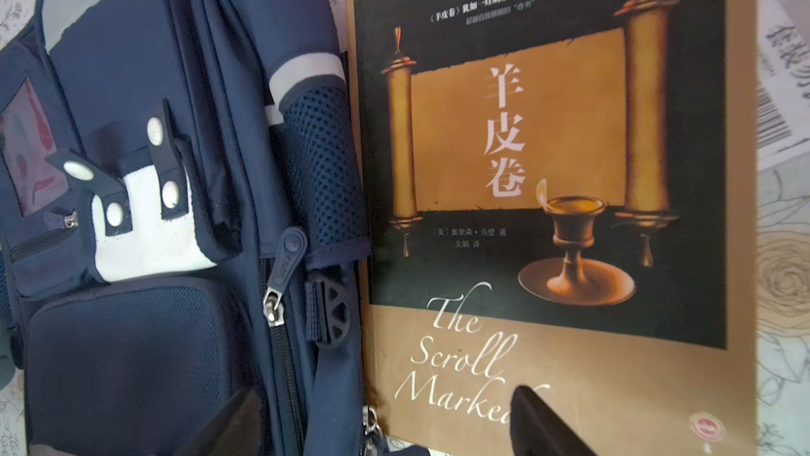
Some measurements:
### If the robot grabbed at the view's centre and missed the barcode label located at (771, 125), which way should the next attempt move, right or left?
Right

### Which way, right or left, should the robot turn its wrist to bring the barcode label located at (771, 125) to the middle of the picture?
Right

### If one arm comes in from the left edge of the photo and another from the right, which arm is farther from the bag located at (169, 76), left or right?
Right

